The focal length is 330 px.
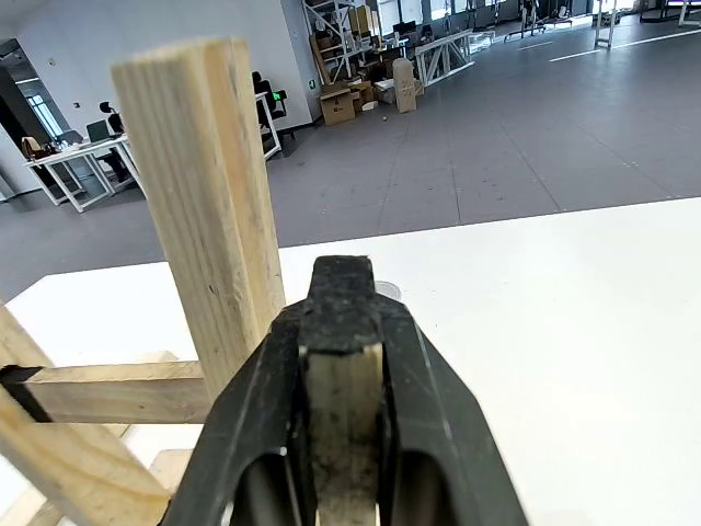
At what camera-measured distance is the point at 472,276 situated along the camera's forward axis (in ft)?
1.150

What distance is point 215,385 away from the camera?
0.399 feet

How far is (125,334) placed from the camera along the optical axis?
1.396 ft

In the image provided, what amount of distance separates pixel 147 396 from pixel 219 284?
75mm

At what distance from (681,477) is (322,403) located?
0.232m

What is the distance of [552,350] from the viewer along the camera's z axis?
25.8cm

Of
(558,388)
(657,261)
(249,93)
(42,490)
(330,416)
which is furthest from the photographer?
(657,261)

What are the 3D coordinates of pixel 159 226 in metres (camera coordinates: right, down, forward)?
(-0.053, -0.016, 0.093)

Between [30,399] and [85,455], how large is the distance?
0.043 metres

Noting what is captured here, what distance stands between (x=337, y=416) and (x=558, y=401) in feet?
0.737

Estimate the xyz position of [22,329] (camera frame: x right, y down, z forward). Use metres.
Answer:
(-0.162, 0.023, 0.164)

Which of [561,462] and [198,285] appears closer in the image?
[198,285]

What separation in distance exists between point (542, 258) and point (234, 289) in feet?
1.123

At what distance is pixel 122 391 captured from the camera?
0.139m

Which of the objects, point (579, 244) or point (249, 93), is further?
point (579, 244)

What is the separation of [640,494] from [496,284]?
0.193 meters

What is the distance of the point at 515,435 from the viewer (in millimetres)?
215

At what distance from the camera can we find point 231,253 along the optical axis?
9.3cm

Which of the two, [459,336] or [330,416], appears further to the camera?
[459,336]

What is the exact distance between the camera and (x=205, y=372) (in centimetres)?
12.1

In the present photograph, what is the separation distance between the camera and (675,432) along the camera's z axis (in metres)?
0.194

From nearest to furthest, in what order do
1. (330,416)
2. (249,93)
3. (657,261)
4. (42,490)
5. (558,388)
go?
(330,416) → (249,93) → (42,490) → (558,388) → (657,261)

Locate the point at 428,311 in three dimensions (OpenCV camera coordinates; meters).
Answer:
(0.080, 0.028, 0.325)
